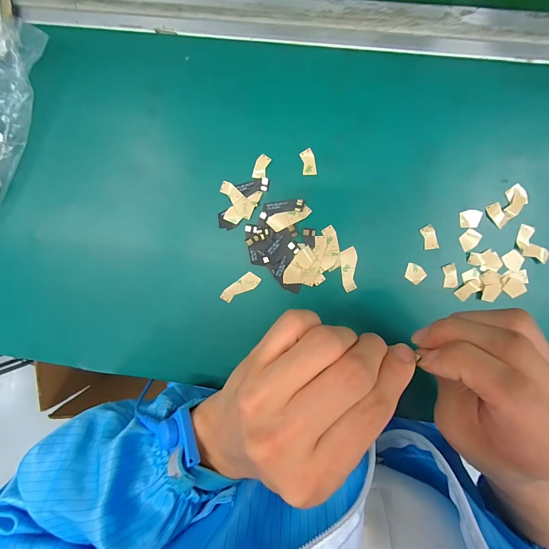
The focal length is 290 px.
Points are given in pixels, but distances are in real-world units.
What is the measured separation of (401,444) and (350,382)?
0.526ft

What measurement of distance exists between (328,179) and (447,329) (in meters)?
0.151

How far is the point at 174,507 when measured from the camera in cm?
16.9

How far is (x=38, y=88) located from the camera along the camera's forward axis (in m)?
0.240

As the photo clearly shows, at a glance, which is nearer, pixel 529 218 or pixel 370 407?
pixel 370 407

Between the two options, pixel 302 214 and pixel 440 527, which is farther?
pixel 302 214

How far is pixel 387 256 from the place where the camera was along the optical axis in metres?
0.242

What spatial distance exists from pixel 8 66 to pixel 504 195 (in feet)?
1.335

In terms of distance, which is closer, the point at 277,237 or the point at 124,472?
the point at 124,472

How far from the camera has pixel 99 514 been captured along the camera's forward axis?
6.29 inches

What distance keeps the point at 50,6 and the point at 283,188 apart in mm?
259

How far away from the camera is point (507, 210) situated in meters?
0.230

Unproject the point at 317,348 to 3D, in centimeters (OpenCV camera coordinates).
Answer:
(1.8, 3.2, 12.2)

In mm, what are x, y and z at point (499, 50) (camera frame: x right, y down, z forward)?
(177, -176, 225)

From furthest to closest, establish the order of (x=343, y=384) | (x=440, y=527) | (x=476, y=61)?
(x=476, y=61) > (x=440, y=527) > (x=343, y=384)

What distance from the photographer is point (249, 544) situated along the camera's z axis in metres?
0.147

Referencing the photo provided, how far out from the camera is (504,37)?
223 mm

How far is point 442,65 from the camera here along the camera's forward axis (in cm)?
22.6

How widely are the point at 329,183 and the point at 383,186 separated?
0.147 feet

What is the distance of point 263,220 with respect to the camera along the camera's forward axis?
0.244 meters

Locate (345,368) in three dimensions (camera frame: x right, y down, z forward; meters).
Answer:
(0.030, 0.040, 0.121)

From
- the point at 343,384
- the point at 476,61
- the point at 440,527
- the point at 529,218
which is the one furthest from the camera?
the point at 529,218

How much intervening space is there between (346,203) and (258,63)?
141mm
